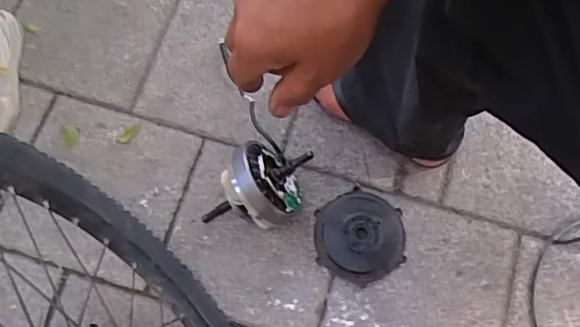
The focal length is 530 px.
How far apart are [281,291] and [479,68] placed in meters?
0.42

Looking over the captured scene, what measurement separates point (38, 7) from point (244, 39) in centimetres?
67.6

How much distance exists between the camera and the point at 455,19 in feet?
1.56

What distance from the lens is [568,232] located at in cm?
78.9

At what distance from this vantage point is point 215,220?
78.2cm

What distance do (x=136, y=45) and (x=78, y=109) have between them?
0.450 feet

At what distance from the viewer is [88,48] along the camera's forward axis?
2.781 ft

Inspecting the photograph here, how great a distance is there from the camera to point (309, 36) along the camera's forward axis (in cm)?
31.9

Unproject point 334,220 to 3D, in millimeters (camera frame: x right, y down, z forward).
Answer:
(64, 82, 767)

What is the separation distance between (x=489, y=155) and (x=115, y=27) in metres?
0.63

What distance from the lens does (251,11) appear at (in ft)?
1.09

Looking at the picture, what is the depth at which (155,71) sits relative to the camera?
0.84 metres

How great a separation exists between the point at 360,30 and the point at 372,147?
0.51m

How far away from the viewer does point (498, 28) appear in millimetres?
469

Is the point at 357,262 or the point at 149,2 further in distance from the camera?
the point at 149,2

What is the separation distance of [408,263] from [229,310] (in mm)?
265

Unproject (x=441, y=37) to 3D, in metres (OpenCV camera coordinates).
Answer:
(0.142, -0.118, 0.498)

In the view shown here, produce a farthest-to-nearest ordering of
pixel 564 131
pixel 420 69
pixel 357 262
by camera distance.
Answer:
pixel 357 262, pixel 420 69, pixel 564 131

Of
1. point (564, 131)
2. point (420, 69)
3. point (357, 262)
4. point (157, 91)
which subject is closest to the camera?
point (564, 131)

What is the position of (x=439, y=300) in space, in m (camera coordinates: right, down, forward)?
(0.213, 0.196, 0.759)

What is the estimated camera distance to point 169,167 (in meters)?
0.80

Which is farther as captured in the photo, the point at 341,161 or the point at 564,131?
the point at 341,161

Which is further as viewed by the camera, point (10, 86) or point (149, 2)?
point (149, 2)
